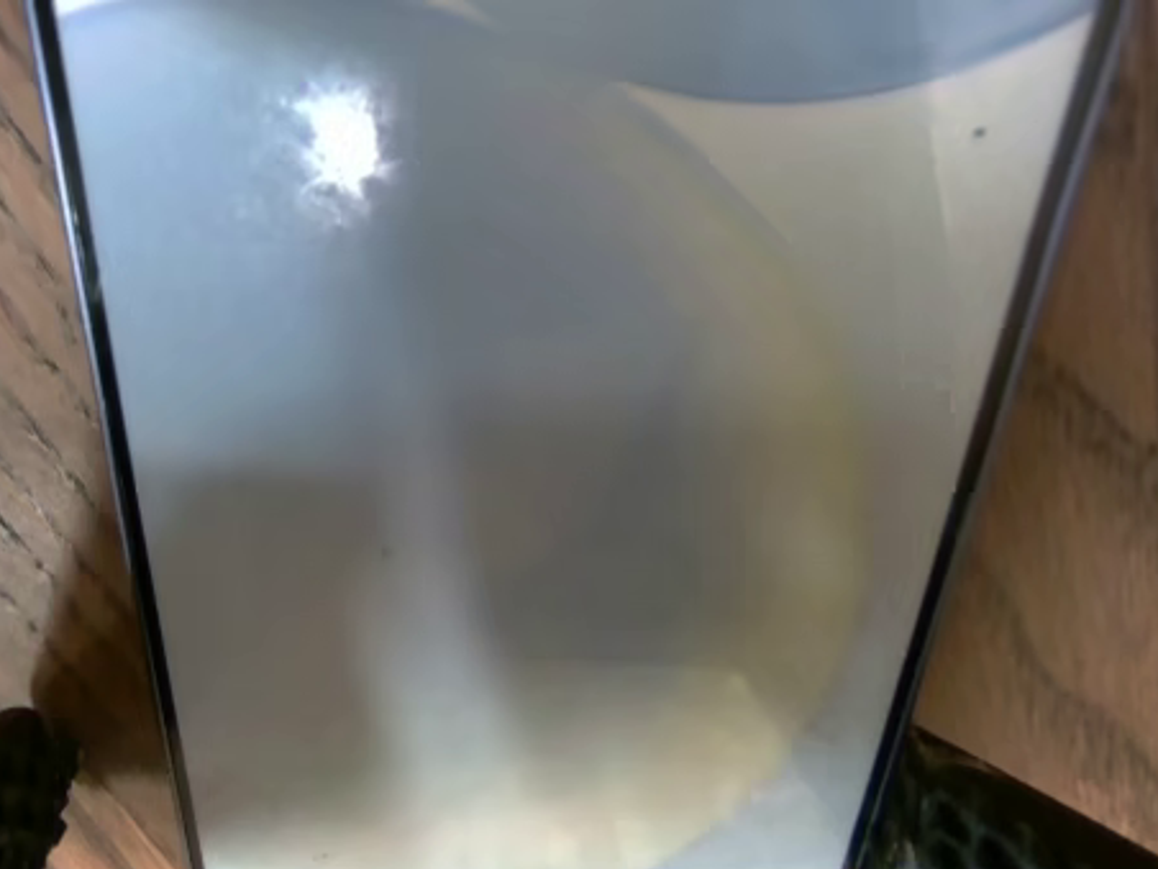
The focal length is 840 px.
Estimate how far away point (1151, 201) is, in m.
0.070
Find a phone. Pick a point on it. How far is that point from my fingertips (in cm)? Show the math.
Where the fingertips would meet: at (457, 757), depth ≈ 9.5 cm
Phone: at (562, 270), depth ≈ 7.3 cm
Forward = object depth − fingertip depth = 7.3 − 9.5 = -2.2 cm
Right of the fingertips ≈ 0.9 cm
Down from the fingertips ≈ -5.1 cm
Distance = √(forward² + right² + down²) = √((-2.2)² + 0.9² + (-5.1)²) = 5.6 cm
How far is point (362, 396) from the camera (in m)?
0.078
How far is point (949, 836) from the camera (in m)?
0.080
